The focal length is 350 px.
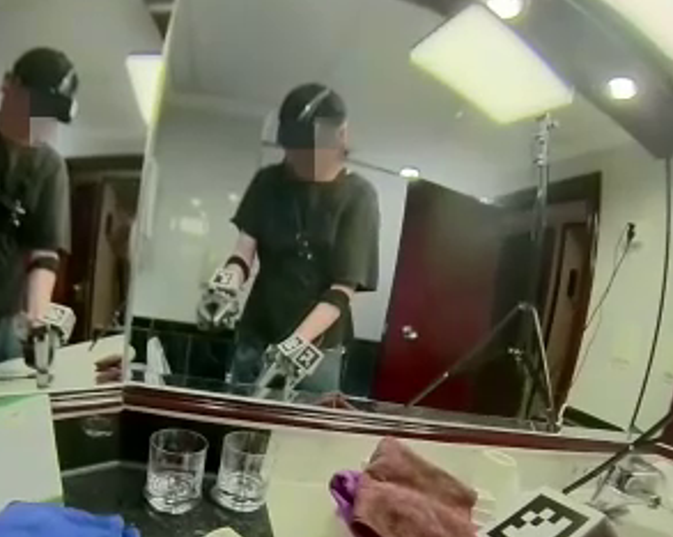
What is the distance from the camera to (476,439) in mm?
606

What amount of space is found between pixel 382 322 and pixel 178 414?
173.4 cm

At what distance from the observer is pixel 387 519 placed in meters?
0.32

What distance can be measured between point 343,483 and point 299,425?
13.6 centimetres

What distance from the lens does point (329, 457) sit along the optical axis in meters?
0.51

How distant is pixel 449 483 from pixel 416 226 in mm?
1873

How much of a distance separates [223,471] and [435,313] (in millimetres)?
1927

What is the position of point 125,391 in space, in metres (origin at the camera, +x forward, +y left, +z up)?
(0.409, 0.298, -0.167)

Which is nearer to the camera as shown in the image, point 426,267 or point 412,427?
point 412,427

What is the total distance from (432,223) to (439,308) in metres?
0.50

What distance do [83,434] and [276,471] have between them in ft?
1.01

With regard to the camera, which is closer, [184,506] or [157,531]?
[157,531]

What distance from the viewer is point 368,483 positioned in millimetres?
362

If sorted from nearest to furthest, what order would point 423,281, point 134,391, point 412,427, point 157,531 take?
point 157,531, point 134,391, point 412,427, point 423,281

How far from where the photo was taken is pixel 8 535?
0.15m

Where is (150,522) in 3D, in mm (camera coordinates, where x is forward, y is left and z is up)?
(291, 205, -296)

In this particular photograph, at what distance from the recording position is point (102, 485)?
1.063 ft

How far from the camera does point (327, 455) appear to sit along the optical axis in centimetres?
50.8

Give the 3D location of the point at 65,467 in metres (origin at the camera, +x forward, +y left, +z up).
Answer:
(0.318, 0.360, -0.260)

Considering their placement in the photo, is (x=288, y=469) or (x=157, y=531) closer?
(x=157, y=531)

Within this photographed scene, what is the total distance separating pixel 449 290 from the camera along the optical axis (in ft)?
7.25

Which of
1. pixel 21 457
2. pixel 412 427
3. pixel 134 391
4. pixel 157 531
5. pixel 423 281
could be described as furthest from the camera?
pixel 423 281

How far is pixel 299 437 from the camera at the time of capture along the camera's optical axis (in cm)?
49.5
